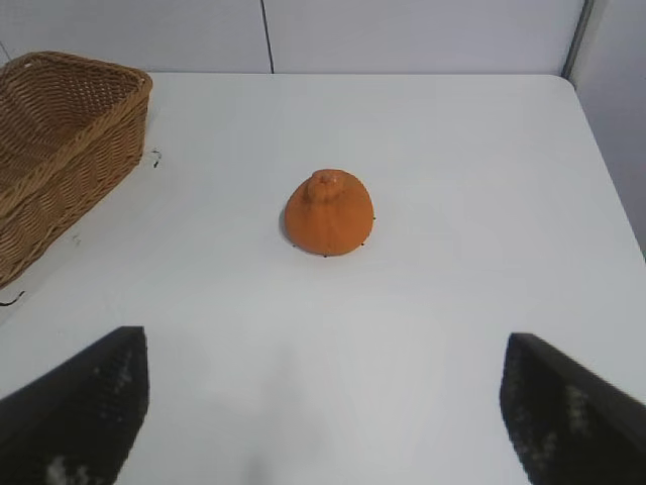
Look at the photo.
Tell me how much more distant the surface at (317, 58) is than the surface at (273, 269). I need it in mm. Just the number.
=> 219
How far is the surface at (386, 322) from me, looking through this camera? I need it in mm. Just the number.
=> 415
Estimate depth: the surface at (276, 218). I need it in mm. Just the number.
=> 502
Compared with the surface at (597, 197), is the surface at (61, 317) closer to the camera? Yes or no?
=> Yes.
Under 200 mm from the camera, the surface at (114, 292)? Yes or no?
=> No.
What's the length of the vector from the surface at (273, 269) to the surface at (114, 292)? I need it in mm. Just the number.
=> 135
